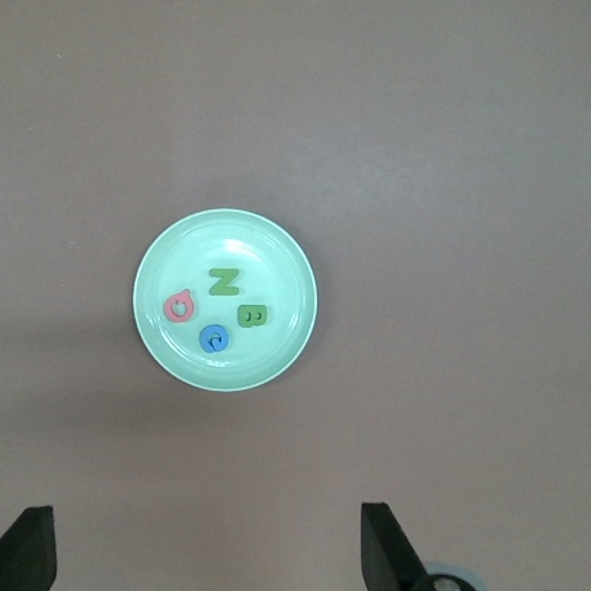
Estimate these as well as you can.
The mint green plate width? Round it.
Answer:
about 8 in
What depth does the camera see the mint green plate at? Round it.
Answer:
about 23 in
